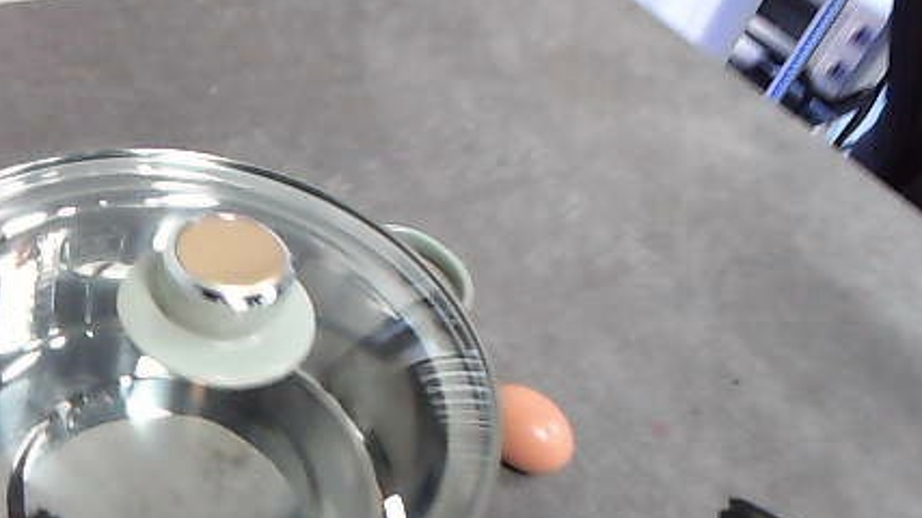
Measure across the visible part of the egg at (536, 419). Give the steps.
Physical span ≈ 4.6 cm
Endpoints: (536, 391), (536, 473)
Span in the image = 473 - 391 = 82 px
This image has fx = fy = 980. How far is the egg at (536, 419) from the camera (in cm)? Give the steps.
Distance = focal length * physical span / span in the image = 980 * 4.6 / 82 = 55.0 cm
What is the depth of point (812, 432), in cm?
65.1
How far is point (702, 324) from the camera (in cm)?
69.5
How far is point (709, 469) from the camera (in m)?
0.602
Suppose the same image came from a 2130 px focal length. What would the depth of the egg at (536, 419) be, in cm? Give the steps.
Distance = focal length * physical span / span in the image = 2130 * 4.6 / 82 = 119.5 cm
